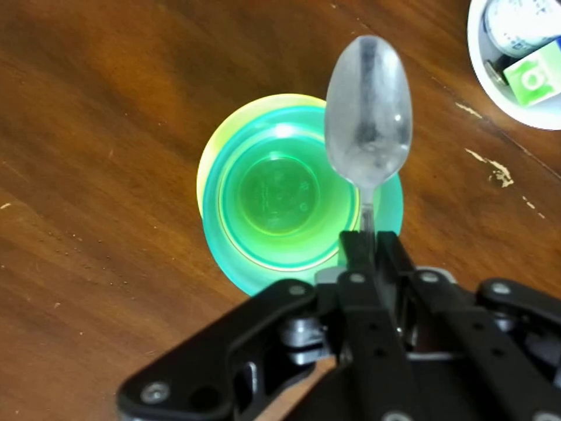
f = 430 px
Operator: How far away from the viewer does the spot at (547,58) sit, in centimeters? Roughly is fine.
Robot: 29 centimeters
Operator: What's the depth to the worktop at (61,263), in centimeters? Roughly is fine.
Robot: 31 centimeters
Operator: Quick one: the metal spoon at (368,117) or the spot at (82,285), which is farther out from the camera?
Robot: the spot at (82,285)
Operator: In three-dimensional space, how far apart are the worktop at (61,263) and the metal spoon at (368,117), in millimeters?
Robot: 249 millimeters
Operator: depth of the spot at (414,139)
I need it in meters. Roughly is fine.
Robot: 0.33 meters
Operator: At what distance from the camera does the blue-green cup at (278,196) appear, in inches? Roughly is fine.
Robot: 12 inches
